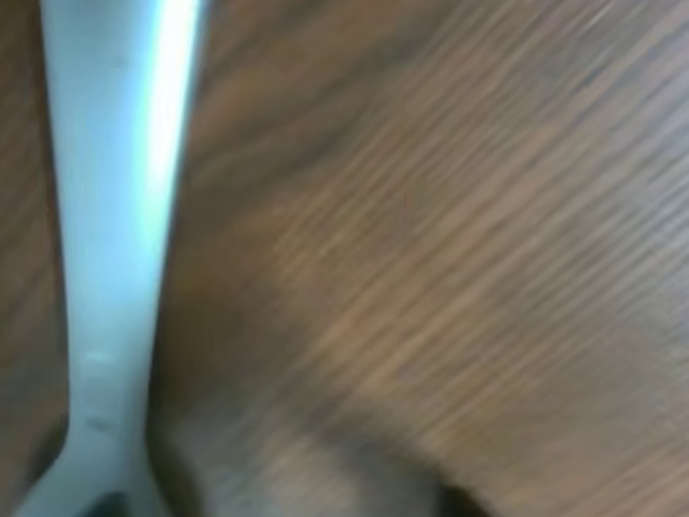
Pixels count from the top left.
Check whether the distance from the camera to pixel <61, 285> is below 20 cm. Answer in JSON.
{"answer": true}
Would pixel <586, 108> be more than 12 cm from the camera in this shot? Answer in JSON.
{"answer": false}
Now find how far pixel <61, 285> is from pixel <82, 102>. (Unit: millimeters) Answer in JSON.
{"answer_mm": 29}
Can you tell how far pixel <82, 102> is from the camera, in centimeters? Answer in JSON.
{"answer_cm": 8.2}
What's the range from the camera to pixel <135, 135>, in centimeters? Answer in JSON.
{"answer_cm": 8.3}
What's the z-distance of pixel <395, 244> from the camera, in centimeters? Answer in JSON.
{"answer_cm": 8.8}
